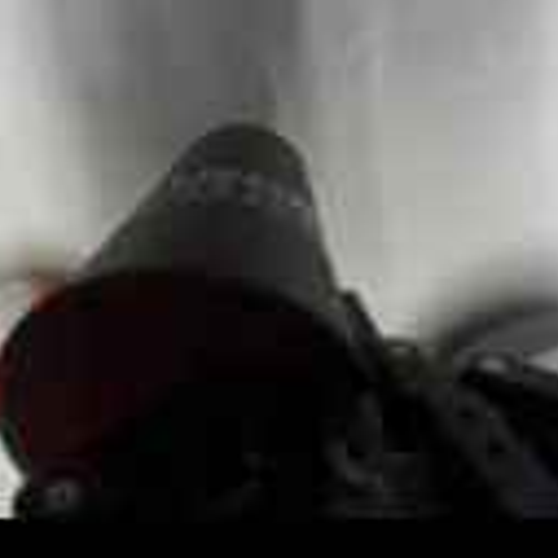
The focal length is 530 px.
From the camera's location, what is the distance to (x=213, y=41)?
25.2 centimetres

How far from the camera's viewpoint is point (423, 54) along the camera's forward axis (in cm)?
26.9

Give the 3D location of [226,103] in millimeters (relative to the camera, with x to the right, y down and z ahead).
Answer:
(-27, -90, 264)

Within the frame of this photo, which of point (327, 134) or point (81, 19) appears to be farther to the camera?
point (327, 134)

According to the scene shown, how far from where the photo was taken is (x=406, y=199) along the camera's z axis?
0.298 metres

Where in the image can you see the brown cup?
(191, 309)

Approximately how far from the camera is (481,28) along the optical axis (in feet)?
0.879

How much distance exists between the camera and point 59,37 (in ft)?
0.793

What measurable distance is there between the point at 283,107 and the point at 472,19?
103mm

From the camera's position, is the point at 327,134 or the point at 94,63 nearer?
the point at 94,63

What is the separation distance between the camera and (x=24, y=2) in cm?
23.4

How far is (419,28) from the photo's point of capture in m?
0.264

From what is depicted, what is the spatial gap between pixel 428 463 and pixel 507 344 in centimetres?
22.9

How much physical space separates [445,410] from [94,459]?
0.061m

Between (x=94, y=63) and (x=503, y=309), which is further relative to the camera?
(x=503, y=309)

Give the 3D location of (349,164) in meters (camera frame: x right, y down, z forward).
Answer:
(0.037, -0.062, 0.286)

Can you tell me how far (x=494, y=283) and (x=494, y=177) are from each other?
0.212 feet

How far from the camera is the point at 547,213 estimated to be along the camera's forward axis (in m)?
0.312
